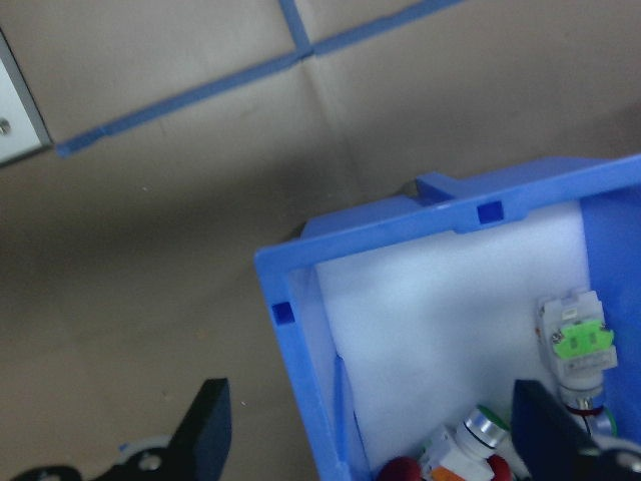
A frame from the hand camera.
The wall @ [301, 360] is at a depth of 22.8 cm.
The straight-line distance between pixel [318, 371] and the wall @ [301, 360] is 2.2 cm.
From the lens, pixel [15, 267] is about 35.8 cm away.
